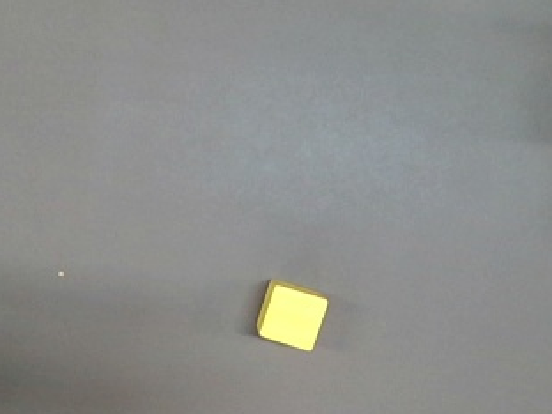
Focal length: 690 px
Question: Does the yellow block at (291, 315) stretch wider than 0.1 meters?
Answer: Nope.

Question: Let me know the depth of the yellow block at (291, 315). I need it in m. Just the number.
Answer: 0.608

